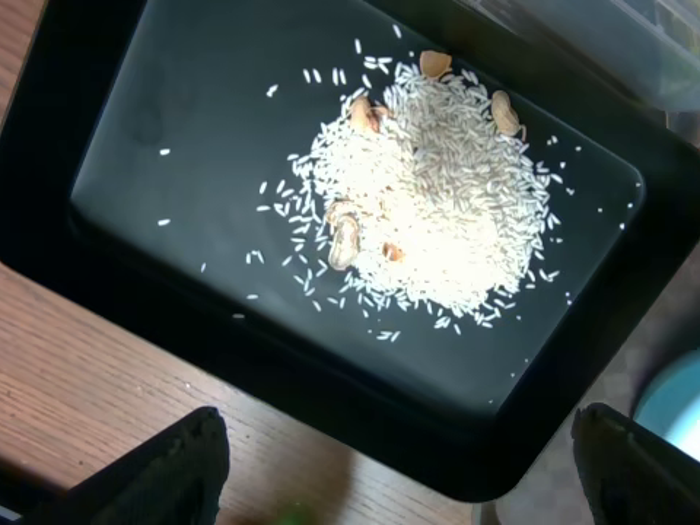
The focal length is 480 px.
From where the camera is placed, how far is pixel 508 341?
0.238 m

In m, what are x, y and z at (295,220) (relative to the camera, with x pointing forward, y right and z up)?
(0.238, -0.026, 0.020)

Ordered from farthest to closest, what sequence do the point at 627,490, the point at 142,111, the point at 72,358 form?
the point at 72,358 → the point at 142,111 → the point at 627,490

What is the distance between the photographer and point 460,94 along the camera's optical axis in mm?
214

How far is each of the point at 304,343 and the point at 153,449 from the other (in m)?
0.178

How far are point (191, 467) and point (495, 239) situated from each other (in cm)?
17.6

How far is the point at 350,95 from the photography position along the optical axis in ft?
0.725

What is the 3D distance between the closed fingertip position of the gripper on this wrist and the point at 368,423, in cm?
14.9

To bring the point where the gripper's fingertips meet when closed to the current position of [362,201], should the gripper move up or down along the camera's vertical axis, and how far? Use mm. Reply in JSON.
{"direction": "up", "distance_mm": 63}

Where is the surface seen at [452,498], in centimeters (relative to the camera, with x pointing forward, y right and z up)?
(21.5, 4.8, -10.9)

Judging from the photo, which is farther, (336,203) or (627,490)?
(336,203)

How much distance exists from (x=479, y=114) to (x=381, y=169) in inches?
2.04

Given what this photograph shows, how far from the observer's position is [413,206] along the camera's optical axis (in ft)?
0.733

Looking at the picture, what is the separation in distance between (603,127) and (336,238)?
0.132 meters

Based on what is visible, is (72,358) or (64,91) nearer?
(64,91)

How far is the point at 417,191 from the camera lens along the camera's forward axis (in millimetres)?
221

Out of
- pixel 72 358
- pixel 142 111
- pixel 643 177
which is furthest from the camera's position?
pixel 72 358

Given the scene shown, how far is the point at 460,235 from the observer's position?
0.734 feet

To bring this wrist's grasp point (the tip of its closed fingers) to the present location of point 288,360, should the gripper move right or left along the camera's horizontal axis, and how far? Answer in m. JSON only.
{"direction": "left", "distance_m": 0.040}

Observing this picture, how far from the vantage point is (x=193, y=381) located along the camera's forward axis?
0.267 meters

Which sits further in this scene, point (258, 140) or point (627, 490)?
point (258, 140)

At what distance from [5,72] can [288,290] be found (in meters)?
0.170

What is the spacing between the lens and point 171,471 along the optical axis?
7.6 centimetres

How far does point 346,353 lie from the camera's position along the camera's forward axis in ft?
0.825

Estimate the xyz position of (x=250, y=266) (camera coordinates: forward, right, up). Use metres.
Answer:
(0.247, -0.050, -0.002)

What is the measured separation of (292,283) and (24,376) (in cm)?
16.4

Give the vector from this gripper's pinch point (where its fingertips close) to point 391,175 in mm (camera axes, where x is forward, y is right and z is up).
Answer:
(126, 11, 74)
